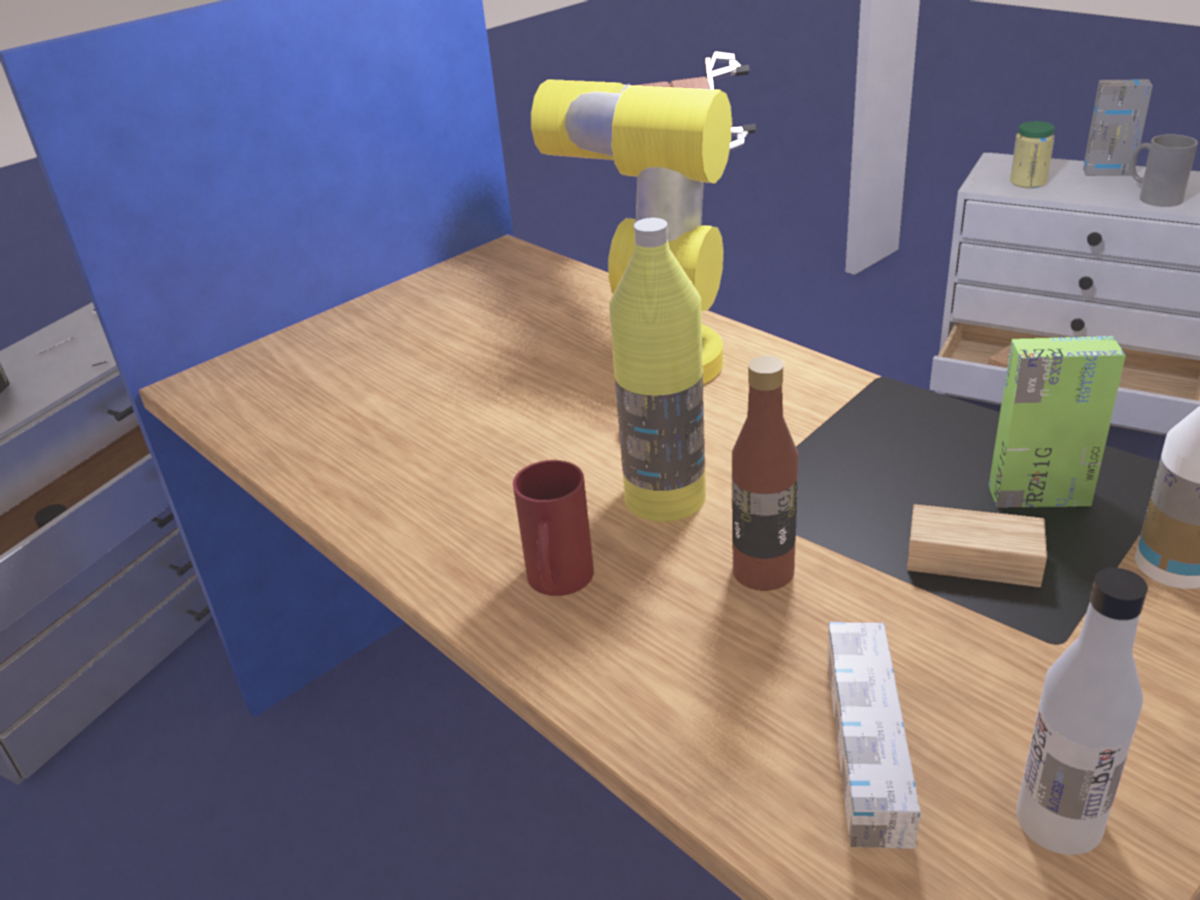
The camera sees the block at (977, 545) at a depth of 98.8 cm.
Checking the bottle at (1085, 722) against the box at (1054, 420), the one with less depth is the bottle.
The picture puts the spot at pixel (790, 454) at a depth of 94.2 cm.
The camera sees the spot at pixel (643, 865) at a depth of 150.3 cm.
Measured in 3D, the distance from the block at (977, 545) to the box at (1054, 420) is 15.1 cm.
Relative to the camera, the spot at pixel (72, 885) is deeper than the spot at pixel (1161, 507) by 59.5 cm.
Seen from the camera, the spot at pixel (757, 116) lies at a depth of 420.5 cm.
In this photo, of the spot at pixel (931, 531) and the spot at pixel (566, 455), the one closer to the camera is the spot at pixel (931, 531).
